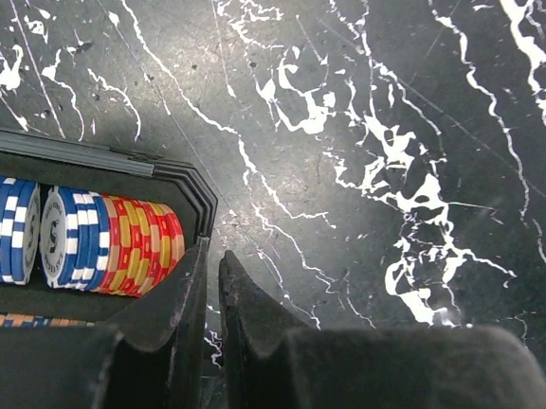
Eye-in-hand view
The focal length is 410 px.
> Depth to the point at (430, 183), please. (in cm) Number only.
25.2
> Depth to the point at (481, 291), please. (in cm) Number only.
27.8
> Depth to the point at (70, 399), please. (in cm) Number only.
2.9
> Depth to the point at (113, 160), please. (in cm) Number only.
14.7
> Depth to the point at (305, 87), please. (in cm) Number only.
21.9
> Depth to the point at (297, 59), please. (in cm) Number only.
21.5
